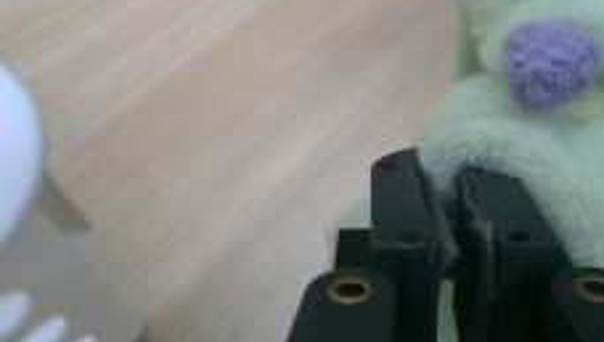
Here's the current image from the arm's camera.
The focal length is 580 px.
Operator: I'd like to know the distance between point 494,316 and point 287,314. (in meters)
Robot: 0.078
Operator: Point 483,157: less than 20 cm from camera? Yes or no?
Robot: Yes.
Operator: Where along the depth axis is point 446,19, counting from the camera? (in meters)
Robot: 0.188
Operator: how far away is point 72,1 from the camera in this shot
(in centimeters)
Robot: 19.9
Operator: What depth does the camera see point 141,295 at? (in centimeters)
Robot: 14.7
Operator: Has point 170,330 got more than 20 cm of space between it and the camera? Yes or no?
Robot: No.
